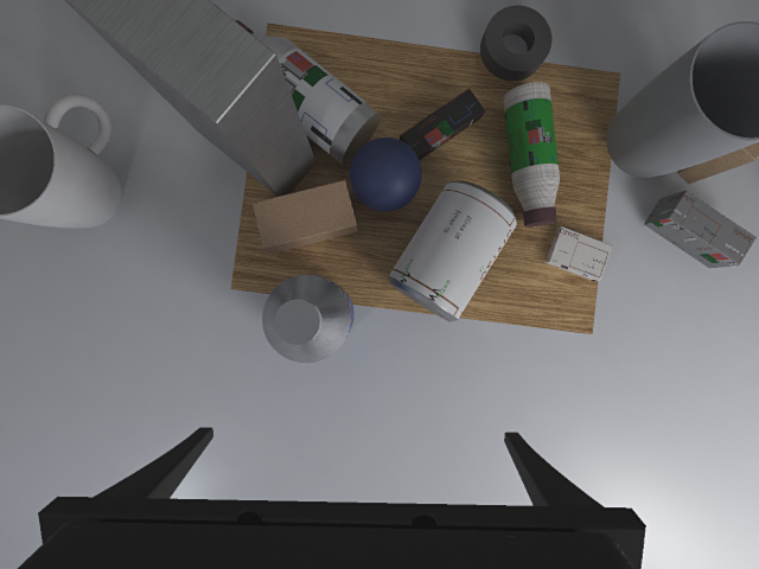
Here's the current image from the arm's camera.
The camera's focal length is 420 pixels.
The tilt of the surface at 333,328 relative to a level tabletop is 54°.
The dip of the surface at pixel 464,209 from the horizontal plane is 22°.
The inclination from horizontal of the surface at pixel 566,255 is 0°.
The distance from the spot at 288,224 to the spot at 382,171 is 4 inches.
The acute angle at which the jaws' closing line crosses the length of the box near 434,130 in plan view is 35°.
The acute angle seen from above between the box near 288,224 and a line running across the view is 15°.
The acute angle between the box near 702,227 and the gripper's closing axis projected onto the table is 33°.
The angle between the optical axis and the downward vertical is 3°.
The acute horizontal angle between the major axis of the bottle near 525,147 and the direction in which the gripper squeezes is 84°.
